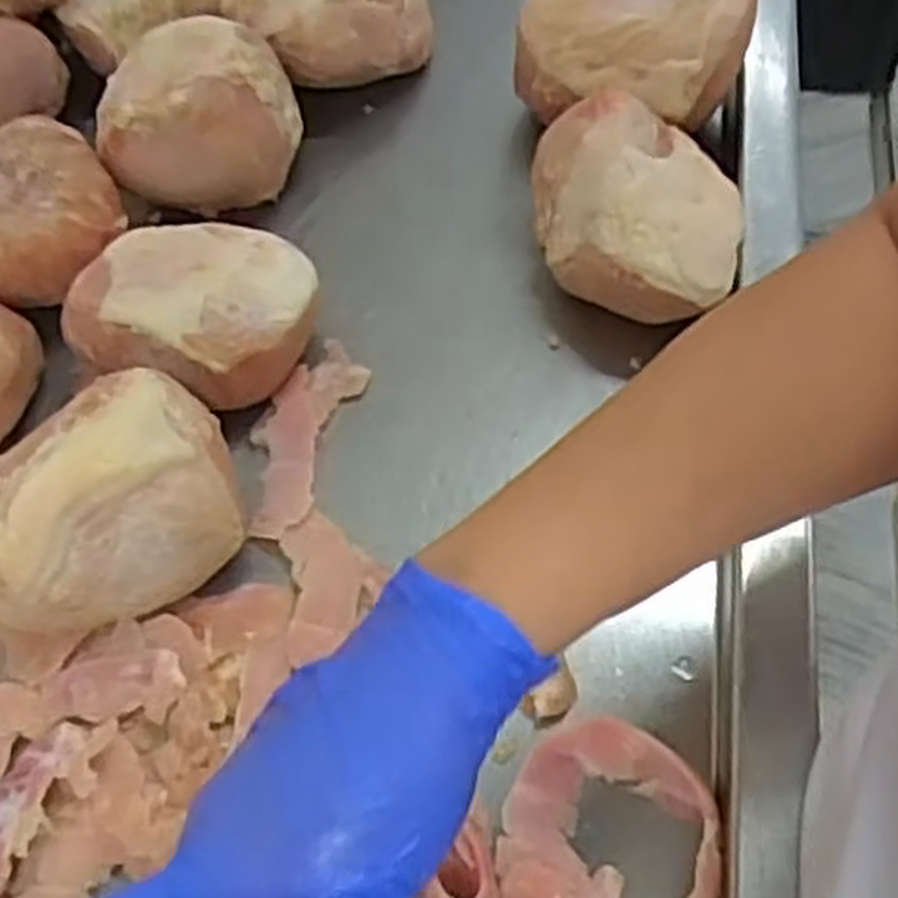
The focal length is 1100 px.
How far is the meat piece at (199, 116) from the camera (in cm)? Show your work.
Opposite edges: (96, 117), (302, 119)
Actual span ≈ 13.6 cm
Span in pixels = √((302 − 96)² + (119 − 117)²) = 206 px
Distance from the camera = focal length × actual span ÷ span in pixels = 1100 × 13.6 ÷ 206 = 72.6 cm
